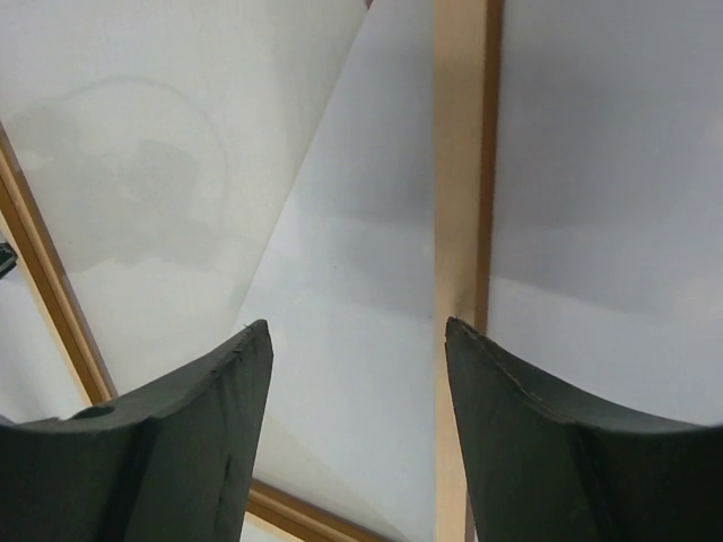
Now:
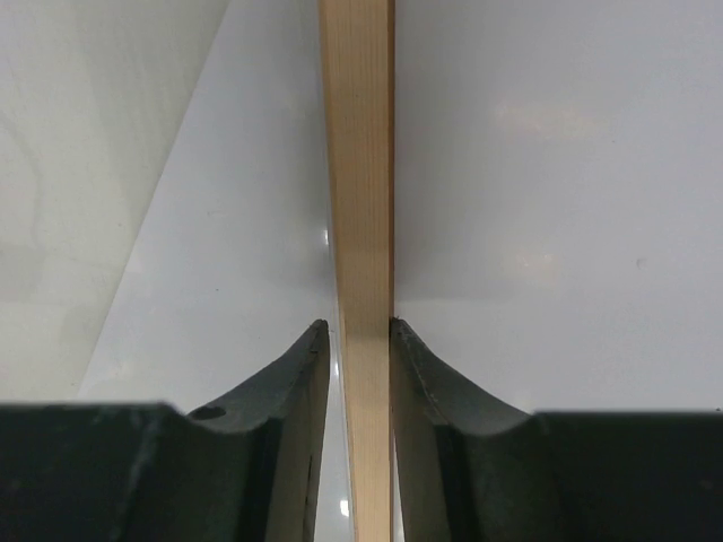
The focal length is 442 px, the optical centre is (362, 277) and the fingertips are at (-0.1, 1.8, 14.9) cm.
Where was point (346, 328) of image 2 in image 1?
[439, 313]
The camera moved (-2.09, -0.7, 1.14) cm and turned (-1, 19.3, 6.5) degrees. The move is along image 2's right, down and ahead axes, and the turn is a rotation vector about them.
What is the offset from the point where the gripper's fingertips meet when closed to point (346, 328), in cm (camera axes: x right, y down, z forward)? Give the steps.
Same point in image 1: (439, 313)
Lens distortion: small
Without the rotation = (439, 313) rotated by (1, -19.3, -6.5) degrees = (292, 305)
Shift in x = 292 − 346 = -54 px
Pixels from centre = 292 − 362 = -70 px
Depth = (focal length × move right − pixels from centre × move ahead) / shift = (442 × (-2.09) − (-70) × 1.14) / (-54) = (-923.78 − (-79.8)) / (-54) = -843.98 / (-54) = 15.6 cm
Right of the camera = (x − centre x) × depth / focal length = (346 − 362) × 15.6 / 442 = -0.6 cm
Down from the camera = (y − centre y) × depth / focal length = (328 − 277) × 15.6 / 442 = 1.8 cm
From the fingertips = (right, down, depth) − fingertips = (-0.6, 1.8, 15.6) − (-0.1, 1.8, 14.9) = (-0.5, 0.0, 0.7) cm
Between the fingers? yes
